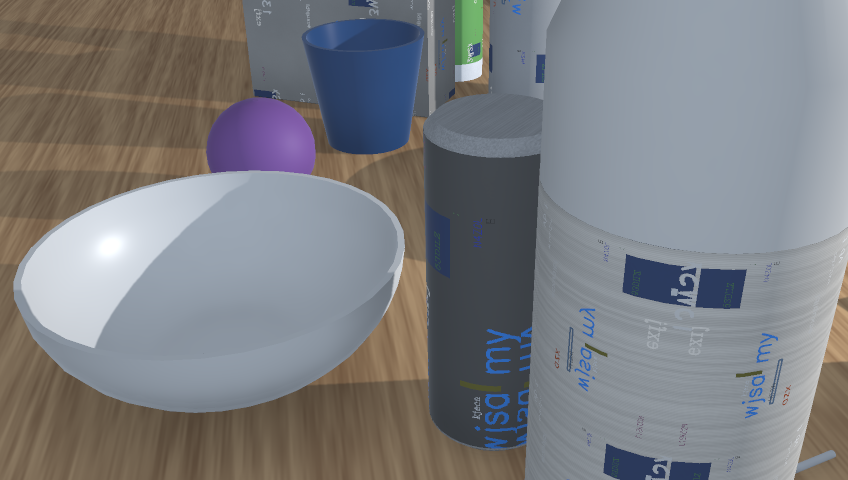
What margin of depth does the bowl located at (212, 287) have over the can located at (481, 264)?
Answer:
Close to 14.5 centimeters.
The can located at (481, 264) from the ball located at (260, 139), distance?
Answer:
Just about 24.4 centimeters.
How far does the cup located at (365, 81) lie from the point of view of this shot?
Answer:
58.3 centimeters, roughly.
